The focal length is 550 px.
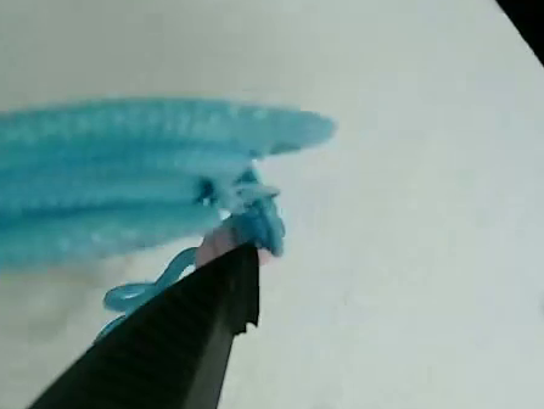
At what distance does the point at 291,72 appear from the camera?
31.5 centimetres

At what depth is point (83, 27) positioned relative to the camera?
0.958 ft

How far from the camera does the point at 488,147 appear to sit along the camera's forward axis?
0.337 m

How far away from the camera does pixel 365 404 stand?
284mm

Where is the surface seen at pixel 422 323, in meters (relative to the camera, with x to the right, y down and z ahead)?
(0.083, 0.065, 0.302)

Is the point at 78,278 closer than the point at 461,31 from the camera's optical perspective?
Yes

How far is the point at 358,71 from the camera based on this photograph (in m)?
0.326

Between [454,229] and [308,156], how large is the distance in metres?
0.097

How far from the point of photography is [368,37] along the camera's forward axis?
1.093 feet

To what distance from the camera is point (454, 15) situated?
352 mm

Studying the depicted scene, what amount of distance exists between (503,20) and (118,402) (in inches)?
14.25

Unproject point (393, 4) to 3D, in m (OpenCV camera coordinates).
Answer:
(0.077, -0.127, 0.343)

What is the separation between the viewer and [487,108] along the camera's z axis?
0.343 metres

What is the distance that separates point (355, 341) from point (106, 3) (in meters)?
0.225

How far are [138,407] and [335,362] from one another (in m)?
0.211

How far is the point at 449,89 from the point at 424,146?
4.4cm

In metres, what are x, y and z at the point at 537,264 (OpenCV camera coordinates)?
(0.160, 0.036, 0.328)

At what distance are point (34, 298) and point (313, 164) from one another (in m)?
0.155

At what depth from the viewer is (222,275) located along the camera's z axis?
12.7cm
